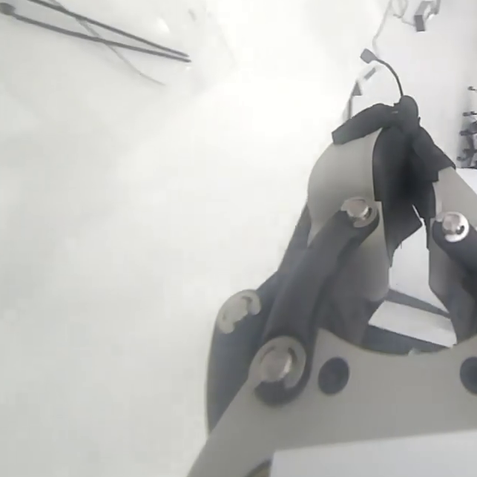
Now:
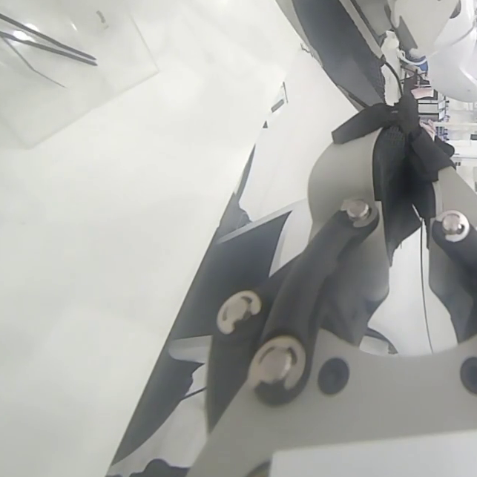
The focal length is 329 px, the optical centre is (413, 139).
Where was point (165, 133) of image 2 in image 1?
[254, 119]
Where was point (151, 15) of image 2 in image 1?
[235, 8]
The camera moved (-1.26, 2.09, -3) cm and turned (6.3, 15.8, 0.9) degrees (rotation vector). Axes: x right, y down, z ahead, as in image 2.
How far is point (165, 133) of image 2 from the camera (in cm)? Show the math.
Same point in image 1: (254, 119)
Lens distortion: small
Without the rotation = (254, 119) rotated by (-6.3, -15.8, -0.9) degrees = (121, 159)
Shift in x = 121 - 165 = -44 px
Pixels from centre = 121 - 413 = -292 px
Depth = (focal length · move right - pixels from centre · move ahead) / shift = (329 · (-1.26) - (-292) · (-3)) / (-44) = (-414.54 - 876) / (-44) = -1290.54 / (-44) = 29.3 cm
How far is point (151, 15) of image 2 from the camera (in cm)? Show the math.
Same point in image 1: (235, 8)
Lens distortion: small
Without the rotation = (235, 8) rotated by (-6.3, -15.8, -0.9) degrees = (102, 29)
Shift in x = 102 - 151 = -49 px
Pixels from centre = 102 - 413 = -311 px
Depth = (focal length · move right - pixels from centre · move ahead) / shift = (329 · (-1.26) - (-311) · (-3)) / (-49) = (-414.54 - 933) / (-49) = -1347.54 / (-49) = 27.5 cm
